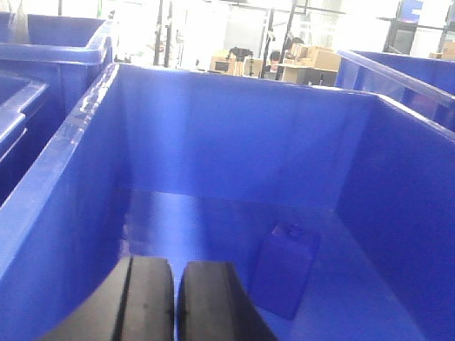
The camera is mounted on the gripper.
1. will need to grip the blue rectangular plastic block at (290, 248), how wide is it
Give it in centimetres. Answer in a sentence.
From the image, the width of the blue rectangular plastic block at (290, 248) is estimated at 4.3 centimetres.
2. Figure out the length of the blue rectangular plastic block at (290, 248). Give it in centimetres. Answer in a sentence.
Measured along its longest side, the blue rectangular plastic block at (290, 248) is about 8.4 centimetres.
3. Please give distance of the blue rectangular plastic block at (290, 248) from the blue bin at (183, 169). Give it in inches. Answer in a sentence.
The straight-line distance between the blue rectangular plastic block at (290, 248) and the blue bin at (183, 169) is 9.5 inches.
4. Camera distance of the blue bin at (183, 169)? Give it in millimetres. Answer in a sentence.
From the lens, the blue bin at (183, 169) is about 582 millimetres away.
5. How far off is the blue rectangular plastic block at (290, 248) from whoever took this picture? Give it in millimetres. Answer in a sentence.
In this image, the depth of the blue rectangular plastic block at (290, 248) is roughly 369 millimetres.
